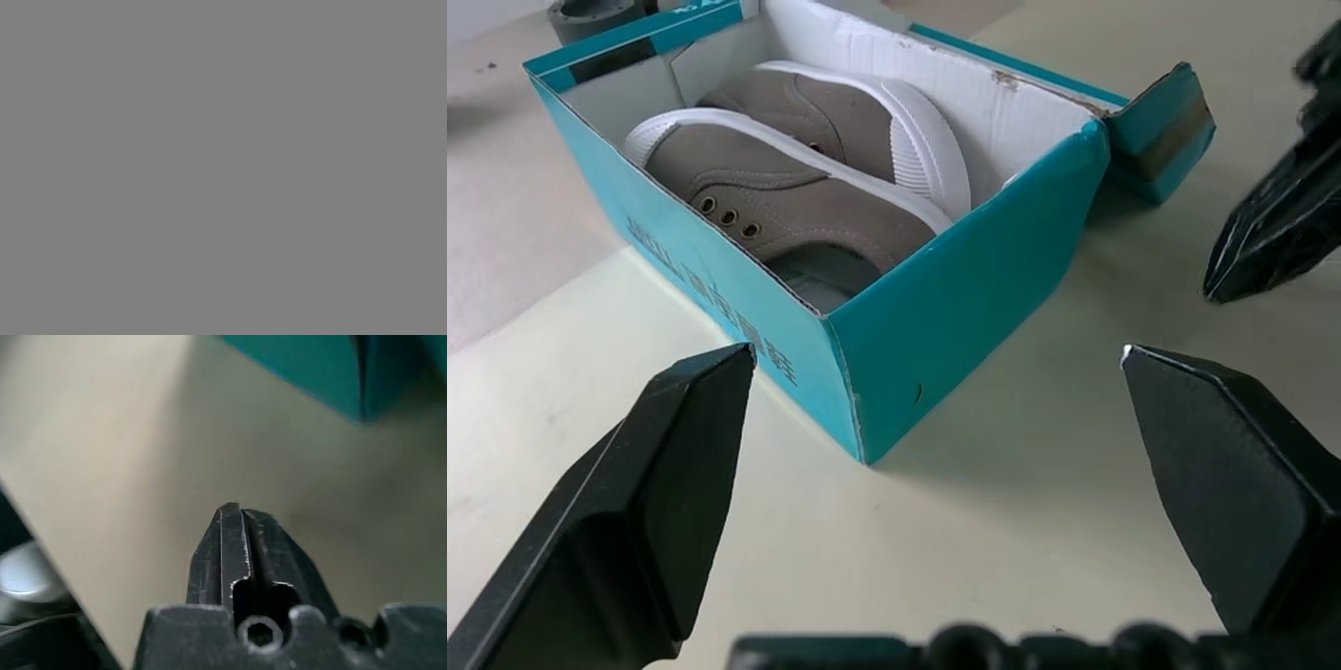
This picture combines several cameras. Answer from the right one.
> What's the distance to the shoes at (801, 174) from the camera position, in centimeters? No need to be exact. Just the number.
23
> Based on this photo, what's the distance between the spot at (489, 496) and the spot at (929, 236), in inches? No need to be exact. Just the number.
8
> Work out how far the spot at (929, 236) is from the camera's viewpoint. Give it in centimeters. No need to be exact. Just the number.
21
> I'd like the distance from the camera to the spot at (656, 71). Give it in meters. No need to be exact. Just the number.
0.28
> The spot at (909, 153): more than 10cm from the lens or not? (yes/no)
Yes.
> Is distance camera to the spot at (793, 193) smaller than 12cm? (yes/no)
No.
